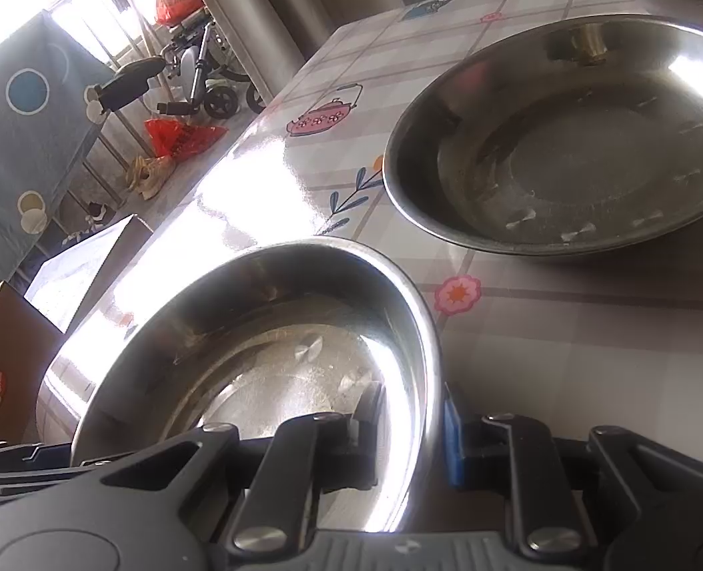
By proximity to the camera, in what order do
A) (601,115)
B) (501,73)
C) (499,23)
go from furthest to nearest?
(499,23) > (501,73) > (601,115)

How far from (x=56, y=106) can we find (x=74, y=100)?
0.099 metres

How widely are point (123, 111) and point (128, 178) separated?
1.201ft

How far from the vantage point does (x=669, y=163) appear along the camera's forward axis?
0.191m

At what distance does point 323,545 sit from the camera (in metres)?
0.056

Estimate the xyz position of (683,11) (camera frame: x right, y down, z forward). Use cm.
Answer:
(20.3, -17.3, 22.5)

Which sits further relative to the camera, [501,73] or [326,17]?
[326,17]

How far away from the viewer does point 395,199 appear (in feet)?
0.714

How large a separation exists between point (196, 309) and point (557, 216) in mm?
168

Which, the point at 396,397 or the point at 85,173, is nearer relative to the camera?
the point at 396,397

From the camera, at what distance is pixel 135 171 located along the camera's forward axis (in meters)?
2.154

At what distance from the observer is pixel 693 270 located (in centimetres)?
15.5

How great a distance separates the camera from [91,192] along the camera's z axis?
2.177m

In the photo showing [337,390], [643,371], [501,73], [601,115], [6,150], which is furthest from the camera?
[6,150]

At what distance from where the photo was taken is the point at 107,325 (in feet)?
1.198

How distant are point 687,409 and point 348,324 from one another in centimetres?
12.7

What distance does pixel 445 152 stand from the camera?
256 millimetres

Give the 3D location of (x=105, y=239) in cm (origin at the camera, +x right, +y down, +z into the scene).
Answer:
(-41.8, -7.5, 76.8)

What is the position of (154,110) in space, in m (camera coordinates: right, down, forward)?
(-0.998, -0.855, 2.236)

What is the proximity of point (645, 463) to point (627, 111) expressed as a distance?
0.725 feet

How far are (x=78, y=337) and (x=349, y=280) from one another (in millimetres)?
305

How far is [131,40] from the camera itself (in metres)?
2.201

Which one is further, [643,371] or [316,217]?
[316,217]
